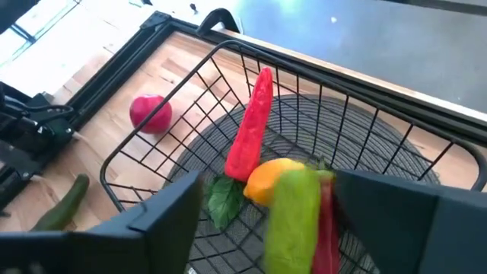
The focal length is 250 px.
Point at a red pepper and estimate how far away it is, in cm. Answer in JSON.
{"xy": [244, 154], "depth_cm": 31.1}
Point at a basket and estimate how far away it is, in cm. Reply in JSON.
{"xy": [330, 125], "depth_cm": 34.7}
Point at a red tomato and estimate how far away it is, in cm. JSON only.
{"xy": [144, 103], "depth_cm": 40.0}
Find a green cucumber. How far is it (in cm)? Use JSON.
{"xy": [55, 220], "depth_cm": 38.4}
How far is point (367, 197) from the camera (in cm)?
8.3
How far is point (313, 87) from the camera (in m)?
0.386
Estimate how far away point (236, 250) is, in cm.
30.5
